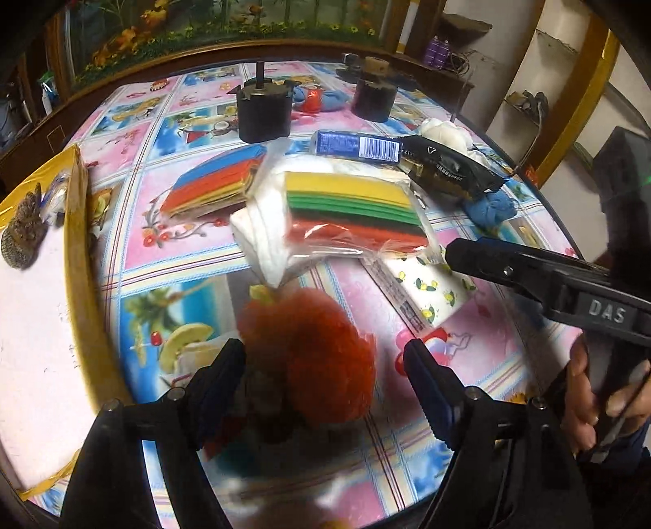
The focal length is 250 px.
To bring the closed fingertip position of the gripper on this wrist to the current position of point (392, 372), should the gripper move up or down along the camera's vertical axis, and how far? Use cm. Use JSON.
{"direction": "down", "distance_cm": 2.3}

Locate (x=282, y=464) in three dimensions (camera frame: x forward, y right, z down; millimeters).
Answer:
(102, -22, 100)

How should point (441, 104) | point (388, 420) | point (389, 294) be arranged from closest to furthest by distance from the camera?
point (388, 420) < point (389, 294) < point (441, 104)

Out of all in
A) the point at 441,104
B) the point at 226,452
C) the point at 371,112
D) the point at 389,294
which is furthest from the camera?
the point at 441,104

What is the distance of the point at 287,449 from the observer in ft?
0.35

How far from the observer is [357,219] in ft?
0.42

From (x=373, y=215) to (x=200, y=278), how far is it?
11.5 cm

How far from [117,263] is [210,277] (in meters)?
0.09

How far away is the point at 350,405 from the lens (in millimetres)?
98

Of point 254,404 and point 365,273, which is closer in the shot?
point 254,404

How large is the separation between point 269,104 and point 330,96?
0.412ft

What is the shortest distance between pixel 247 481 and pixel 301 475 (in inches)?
1.14

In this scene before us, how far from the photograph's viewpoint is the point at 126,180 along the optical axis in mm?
187

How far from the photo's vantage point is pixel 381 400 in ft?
0.42

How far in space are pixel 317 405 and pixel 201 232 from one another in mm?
143

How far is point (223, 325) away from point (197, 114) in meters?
0.31

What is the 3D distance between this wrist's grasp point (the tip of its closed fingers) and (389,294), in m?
0.05

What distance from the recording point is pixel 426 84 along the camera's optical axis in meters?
1.08

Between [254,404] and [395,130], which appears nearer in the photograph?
[254,404]

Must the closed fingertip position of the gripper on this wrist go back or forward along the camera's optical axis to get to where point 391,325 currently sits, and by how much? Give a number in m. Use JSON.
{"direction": "forward", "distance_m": 0.022}

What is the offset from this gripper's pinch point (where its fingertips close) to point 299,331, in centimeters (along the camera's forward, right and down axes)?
(-2.6, -1.1, -1.0)

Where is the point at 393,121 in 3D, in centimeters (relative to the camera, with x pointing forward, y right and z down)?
(31.9, 10.3, -23.2)

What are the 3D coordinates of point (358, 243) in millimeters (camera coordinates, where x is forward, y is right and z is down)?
(129, 17, -16)

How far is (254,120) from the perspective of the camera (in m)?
0.21

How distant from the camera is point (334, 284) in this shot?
16.1cm

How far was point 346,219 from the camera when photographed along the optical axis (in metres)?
0.13

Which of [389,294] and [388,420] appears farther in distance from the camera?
[389,294]
